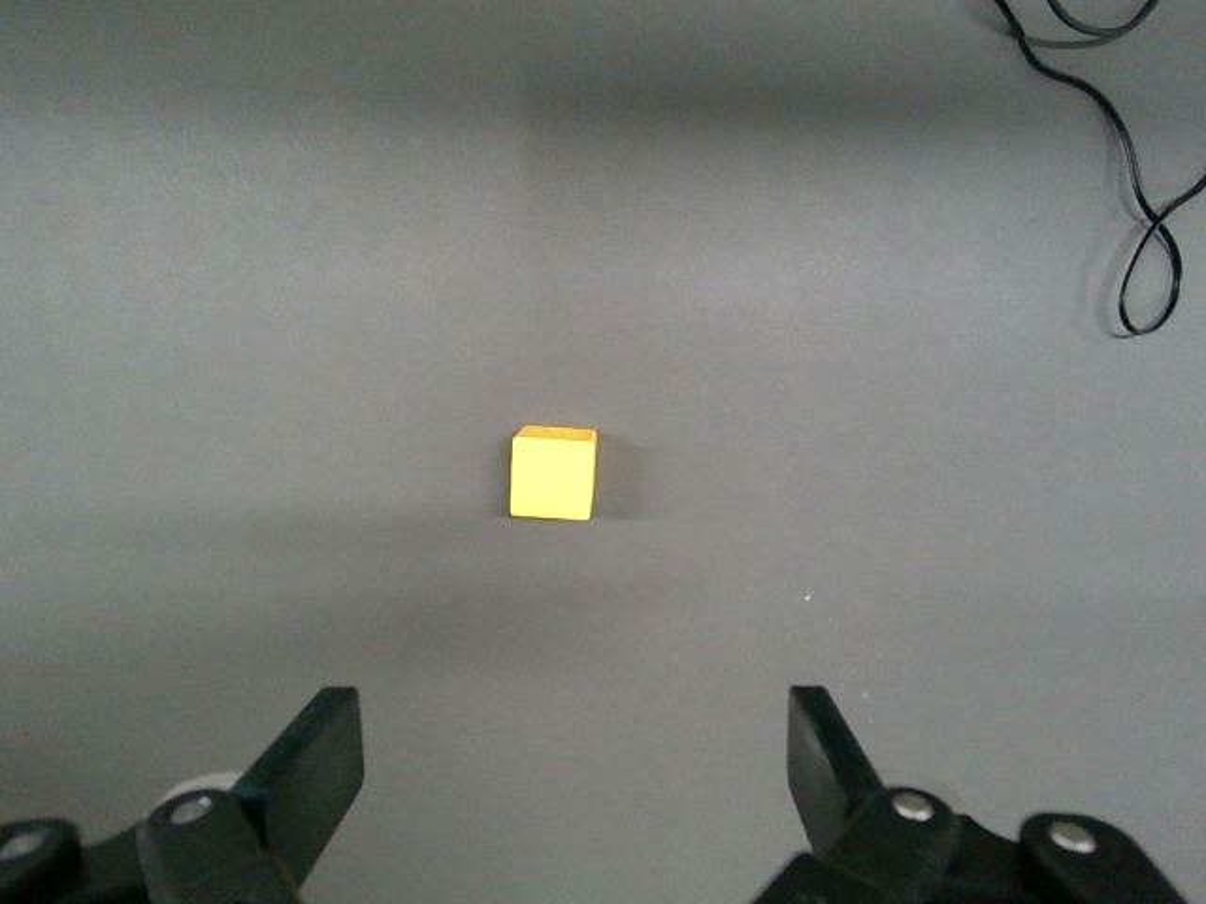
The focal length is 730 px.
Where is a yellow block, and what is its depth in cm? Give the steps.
Pixel: (551, 456)
Edge pixels: (511, 470), (594, 474)
Size in the image = √((594 − 511)² + (474 − 470)²) = 83 px
True size ≈ 4.9 cm
Distance from the camera = focal length × true size ÷ size in the image = 730 × 4.9 ÷ 83 = 43.1 cm
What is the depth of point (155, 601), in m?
0.51
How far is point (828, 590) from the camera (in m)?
0.51
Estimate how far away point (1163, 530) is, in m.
0.50
